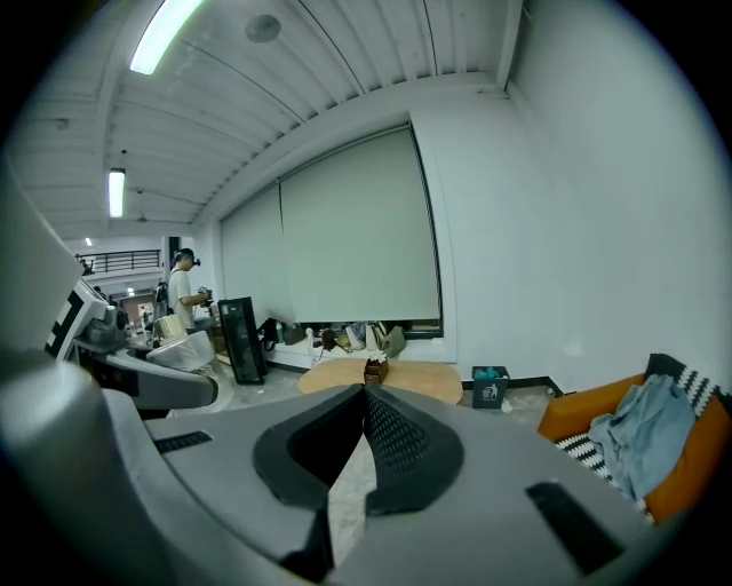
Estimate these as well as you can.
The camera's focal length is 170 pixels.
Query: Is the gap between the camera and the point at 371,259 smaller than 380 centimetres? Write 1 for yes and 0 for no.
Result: 1
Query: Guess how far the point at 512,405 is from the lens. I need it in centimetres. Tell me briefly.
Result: The camera is separated from the point at 512,405 by 97.6 centimetres.
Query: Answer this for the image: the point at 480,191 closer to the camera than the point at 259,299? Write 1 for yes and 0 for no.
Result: 1
